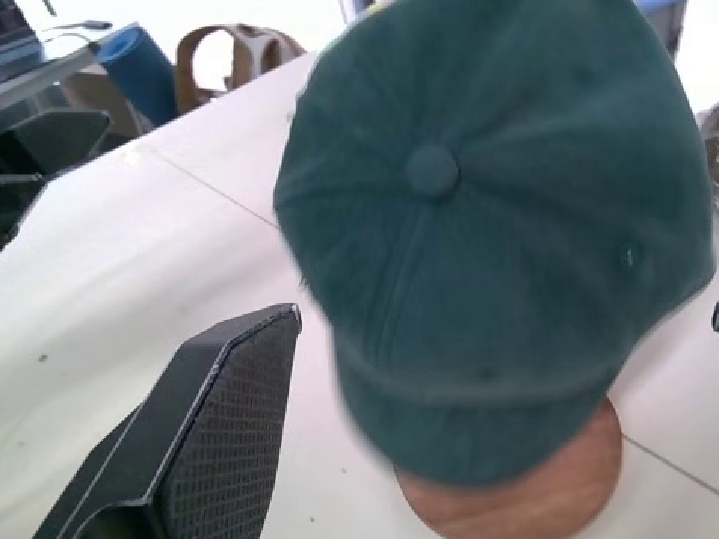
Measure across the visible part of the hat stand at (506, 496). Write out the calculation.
Physical span ≈ 12.3 cm
Edge pixels: (425, 524), (622, 458)
Span in the image = √((622 - 425)² + (524 - 458)²) = 208 px
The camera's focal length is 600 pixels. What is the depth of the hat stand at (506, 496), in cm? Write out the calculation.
Distance = focal length × physical span / span in the image = 600 × 12.3 / 208 = 35.5 cm
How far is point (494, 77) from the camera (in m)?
0.16
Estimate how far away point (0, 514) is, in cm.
40.0
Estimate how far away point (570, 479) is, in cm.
34.8
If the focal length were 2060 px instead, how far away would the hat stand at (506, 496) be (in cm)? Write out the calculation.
Distance = focal length × physical span / span in the image = 2060 × 12.3 / 208 = 121.8 cm
